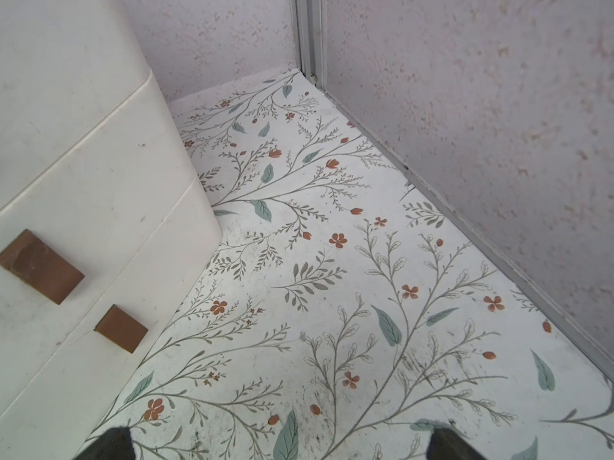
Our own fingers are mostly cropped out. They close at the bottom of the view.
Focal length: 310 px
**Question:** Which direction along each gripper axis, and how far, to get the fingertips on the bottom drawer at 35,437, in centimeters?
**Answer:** 16.1 centimeters left, 9.3 centimeters down, 7.1 centimeters forward

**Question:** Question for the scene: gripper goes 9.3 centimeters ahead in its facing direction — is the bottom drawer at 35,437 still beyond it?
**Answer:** No

